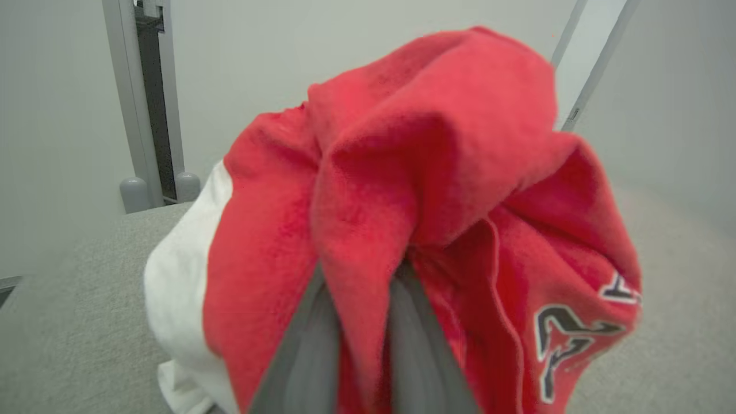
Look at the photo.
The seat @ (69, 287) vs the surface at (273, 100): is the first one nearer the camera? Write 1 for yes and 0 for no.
1
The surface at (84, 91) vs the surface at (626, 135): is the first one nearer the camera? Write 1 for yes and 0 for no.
1
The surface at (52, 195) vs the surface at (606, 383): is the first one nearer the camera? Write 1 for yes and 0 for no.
0
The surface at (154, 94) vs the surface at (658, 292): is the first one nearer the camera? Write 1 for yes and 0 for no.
0
